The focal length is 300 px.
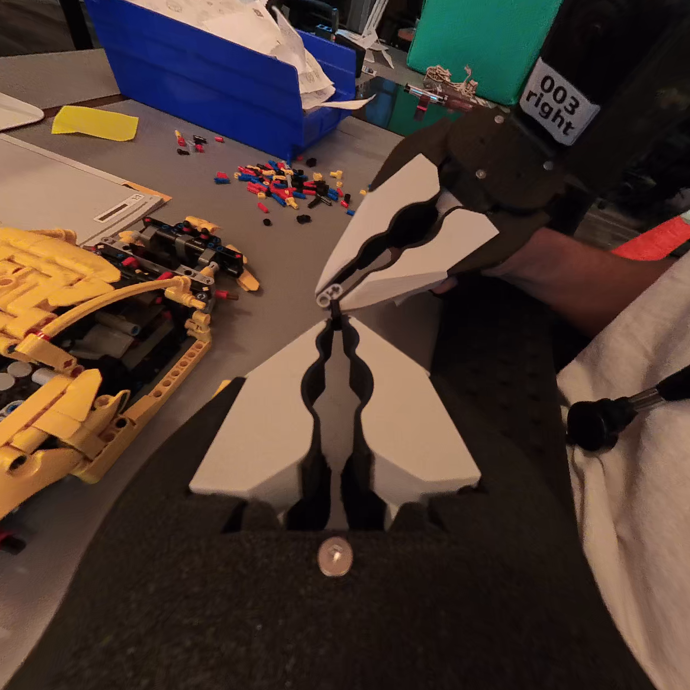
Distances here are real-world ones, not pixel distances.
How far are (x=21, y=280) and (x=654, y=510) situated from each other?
0.327 meters

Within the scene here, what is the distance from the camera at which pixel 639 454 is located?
0.588ft

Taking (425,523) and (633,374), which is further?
(633,374)

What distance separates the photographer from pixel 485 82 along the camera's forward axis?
1.006m

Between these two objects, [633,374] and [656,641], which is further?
[633,374]

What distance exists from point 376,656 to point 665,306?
305mm

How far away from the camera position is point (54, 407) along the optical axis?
0.124 meters

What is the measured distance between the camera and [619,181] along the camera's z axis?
285.2 cm

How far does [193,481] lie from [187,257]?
0.720ft

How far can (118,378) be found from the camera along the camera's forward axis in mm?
168

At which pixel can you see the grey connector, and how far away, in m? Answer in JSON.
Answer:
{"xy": [328, 295], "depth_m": 0.156}

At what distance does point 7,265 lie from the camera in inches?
5.41

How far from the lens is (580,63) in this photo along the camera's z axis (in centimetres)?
13.3

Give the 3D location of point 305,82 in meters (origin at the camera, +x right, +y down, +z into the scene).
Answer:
(-0.053, -0.361, 0.417)

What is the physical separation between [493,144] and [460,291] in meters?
0.137

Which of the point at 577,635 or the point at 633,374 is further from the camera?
the point at 633,374

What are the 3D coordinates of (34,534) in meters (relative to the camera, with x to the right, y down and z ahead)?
(-0.140, 0.086, 0.133)

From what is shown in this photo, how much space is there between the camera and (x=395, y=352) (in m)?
0.107
